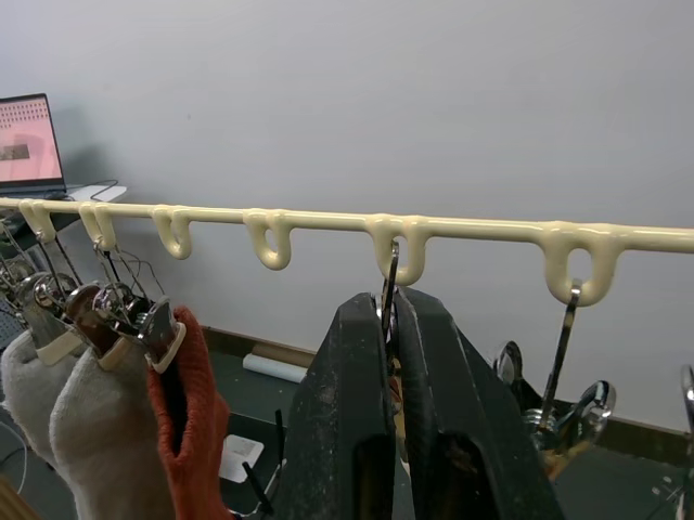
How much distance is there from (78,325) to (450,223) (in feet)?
0.48

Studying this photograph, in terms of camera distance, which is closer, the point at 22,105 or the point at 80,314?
the point at 80,314

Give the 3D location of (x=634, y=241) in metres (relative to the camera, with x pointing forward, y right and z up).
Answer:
(0.105, 0.072, 0.004)

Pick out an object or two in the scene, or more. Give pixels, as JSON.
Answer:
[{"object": "hanger bar", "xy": [477, 226]}]

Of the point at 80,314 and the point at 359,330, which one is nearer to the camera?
the point at 359,330

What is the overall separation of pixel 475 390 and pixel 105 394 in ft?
0.57

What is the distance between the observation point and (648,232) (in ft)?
0.35

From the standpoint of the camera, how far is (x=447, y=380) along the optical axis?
6.7 centimetres

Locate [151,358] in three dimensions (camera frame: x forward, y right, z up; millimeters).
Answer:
(160, -75, -38)

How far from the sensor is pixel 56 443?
174 millimetres

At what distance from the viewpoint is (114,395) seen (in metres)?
0.18

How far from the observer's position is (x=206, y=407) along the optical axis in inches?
6.58

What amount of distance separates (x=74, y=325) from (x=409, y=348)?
0.488 feet

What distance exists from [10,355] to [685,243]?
254mm

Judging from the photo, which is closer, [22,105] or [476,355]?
[476,355]

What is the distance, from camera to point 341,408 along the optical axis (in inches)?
2.46

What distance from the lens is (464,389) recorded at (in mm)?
66

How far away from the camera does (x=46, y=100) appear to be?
0.98m
